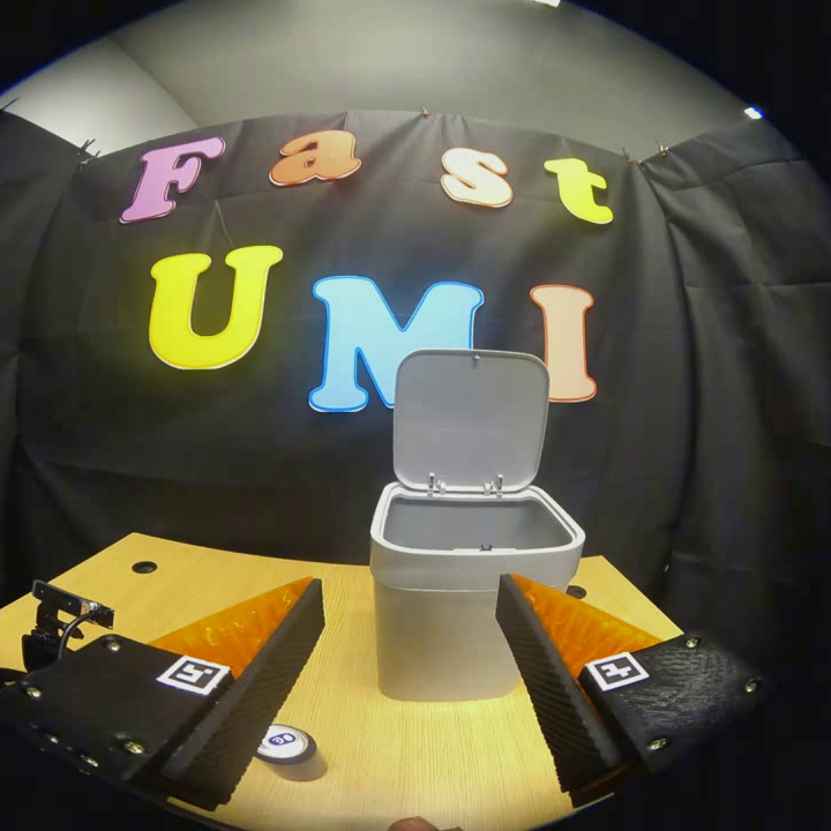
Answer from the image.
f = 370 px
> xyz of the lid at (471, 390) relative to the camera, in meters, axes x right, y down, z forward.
[0.067, -0.049, 0.451]
